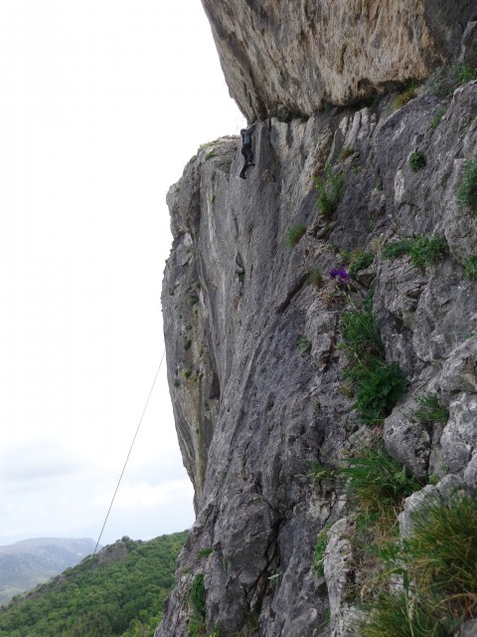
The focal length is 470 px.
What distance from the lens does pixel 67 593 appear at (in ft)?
147

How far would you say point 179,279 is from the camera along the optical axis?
24.1m

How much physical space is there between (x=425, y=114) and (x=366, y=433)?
4864 mm

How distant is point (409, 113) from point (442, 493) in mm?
6095

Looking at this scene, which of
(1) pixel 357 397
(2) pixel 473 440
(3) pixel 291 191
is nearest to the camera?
(2) pixel 473 440

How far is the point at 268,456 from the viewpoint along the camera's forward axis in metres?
7.17

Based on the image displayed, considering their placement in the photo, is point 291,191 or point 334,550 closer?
point 334,550

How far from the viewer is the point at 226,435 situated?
32.7 ft

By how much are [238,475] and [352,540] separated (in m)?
3.79

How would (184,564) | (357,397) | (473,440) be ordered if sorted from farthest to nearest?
(184,564) > (357,397) > (473,440)

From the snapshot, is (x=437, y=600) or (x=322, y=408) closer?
(x=437, y=600)

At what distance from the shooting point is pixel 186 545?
10023mm

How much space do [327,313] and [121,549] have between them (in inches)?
2135

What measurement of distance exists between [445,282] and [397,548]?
10.4ft

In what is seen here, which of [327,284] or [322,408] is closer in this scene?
[322,408]

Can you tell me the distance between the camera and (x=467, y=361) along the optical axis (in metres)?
4.32

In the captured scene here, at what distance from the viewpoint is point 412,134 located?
23.6ft

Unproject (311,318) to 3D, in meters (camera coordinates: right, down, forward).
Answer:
(1.23, -0.01, 7.93)

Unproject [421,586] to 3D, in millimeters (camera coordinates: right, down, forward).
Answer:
(1287, 1880, 3299)

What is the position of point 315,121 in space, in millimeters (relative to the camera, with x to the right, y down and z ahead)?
(1847, -4708, 11273)

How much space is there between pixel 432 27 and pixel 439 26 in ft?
0.38

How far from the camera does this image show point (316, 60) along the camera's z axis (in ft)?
34.1

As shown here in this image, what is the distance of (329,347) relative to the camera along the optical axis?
7.20m
